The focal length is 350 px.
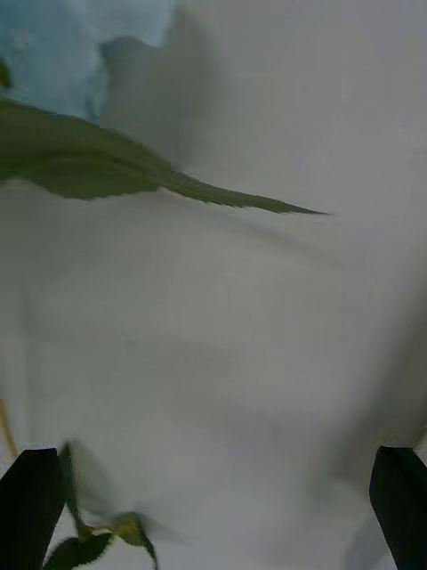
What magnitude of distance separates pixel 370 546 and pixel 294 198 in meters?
0.242

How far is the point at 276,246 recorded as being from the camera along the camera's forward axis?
0.145 meters

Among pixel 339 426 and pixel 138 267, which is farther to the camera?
pixel 339 426

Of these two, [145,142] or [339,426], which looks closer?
[145,142]

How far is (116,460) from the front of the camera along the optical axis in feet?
0.699

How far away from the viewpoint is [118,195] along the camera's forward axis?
0.462ft

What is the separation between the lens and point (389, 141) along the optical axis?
4.88 inches

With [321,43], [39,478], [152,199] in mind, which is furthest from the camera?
[152,199]

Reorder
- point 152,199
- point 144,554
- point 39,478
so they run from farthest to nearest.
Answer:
point 144,554, point 152,199, point 39,478

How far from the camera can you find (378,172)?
0.129 meters

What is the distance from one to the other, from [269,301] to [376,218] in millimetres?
55

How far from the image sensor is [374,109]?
4.72 inches

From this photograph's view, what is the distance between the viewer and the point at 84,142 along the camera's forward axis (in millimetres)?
126

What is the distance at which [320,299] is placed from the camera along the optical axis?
0.505 feet

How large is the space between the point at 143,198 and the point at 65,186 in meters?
0.032

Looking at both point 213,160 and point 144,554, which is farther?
point 144,554

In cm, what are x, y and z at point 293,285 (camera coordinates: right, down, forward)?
(3.6, 0.0, 15.2)

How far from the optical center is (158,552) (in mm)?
256

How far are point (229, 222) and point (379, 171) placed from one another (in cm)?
5.9

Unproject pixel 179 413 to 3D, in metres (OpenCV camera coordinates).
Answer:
(-0.016, 0.070, 0.191)

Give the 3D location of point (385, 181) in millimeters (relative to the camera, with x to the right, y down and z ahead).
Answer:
(66, -39, 130)

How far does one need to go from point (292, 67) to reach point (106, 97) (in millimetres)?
66

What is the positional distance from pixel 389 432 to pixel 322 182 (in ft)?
0.458
